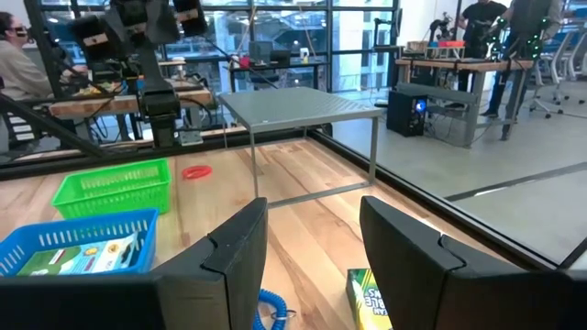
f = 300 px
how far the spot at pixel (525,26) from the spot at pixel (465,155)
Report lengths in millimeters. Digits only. 1400
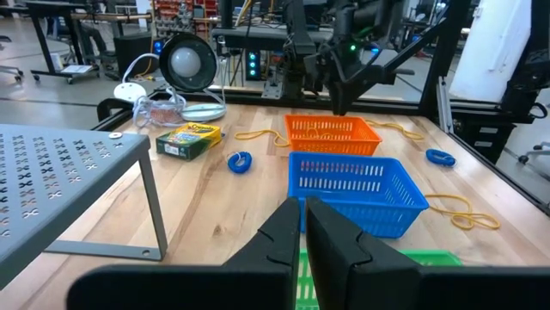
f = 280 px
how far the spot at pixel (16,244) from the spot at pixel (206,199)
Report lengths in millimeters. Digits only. 257
